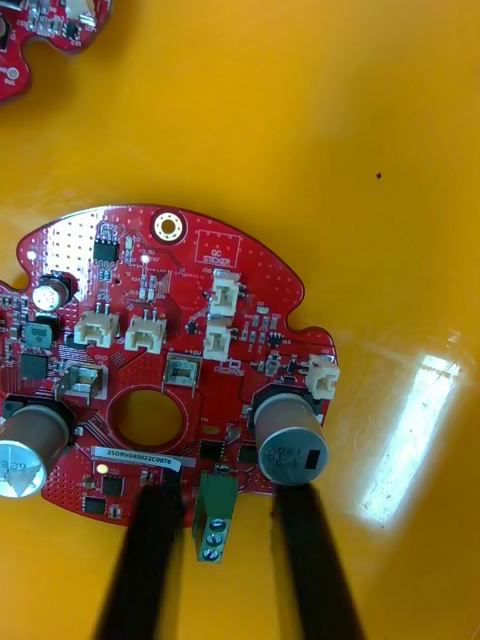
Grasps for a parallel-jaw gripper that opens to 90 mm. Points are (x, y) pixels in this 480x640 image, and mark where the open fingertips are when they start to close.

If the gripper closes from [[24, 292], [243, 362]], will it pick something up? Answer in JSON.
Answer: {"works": false, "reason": "blocked"}

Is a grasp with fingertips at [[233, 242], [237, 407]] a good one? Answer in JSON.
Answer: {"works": false, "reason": "misses"}

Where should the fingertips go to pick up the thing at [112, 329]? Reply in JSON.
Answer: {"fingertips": [[123, 384], [126, 269]]}

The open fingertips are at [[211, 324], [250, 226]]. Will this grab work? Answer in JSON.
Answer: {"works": false, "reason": "finger_hits_object"}

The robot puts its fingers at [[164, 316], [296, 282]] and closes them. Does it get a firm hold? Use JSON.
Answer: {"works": false, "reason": "slips"}

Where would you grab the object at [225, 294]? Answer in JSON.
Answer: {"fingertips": [[169, 264], [285, 332]]}

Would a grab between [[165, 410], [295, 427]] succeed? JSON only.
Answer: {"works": false, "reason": "misses"}

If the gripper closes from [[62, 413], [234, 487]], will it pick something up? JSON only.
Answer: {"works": false, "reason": "blocked"}

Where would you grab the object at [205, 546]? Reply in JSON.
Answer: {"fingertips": [[153, 500], [272, 513]]}

